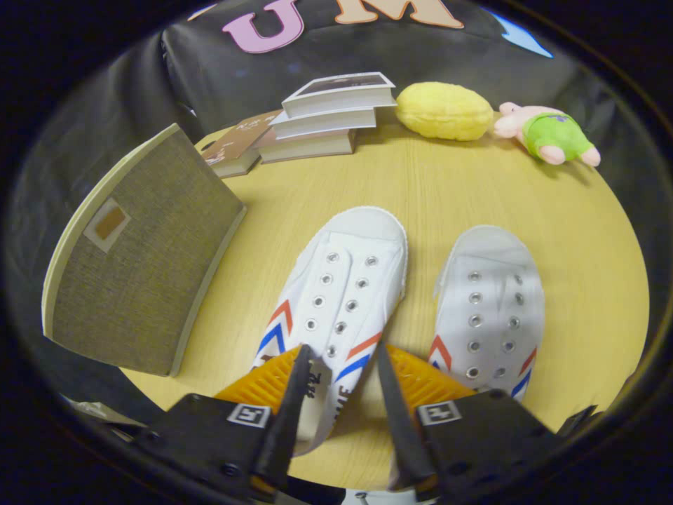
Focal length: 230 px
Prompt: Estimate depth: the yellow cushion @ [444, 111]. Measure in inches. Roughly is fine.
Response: 10

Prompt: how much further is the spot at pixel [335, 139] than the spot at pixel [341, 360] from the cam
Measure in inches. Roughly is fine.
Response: 7

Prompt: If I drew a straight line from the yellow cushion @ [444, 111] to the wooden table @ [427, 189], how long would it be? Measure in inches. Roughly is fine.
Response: 6

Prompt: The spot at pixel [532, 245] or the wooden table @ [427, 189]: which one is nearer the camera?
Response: spot at pixel [532, 245]

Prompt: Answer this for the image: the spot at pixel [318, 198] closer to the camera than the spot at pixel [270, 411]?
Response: no

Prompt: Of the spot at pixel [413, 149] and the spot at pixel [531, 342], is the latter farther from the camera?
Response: no

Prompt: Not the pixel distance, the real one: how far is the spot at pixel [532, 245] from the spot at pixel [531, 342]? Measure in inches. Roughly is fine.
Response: 5

